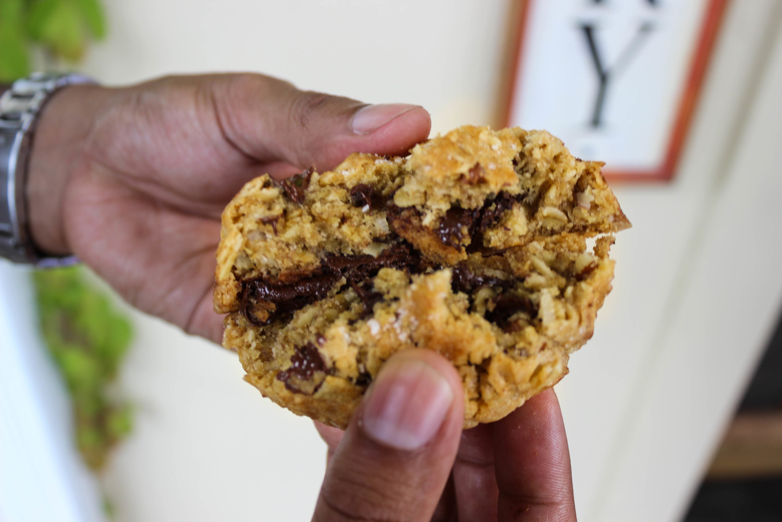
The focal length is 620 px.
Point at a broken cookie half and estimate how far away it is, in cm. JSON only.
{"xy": [417, 270], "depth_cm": 11.9}
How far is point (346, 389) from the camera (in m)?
0.106
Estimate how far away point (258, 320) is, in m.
0.120
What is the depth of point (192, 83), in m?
0.168
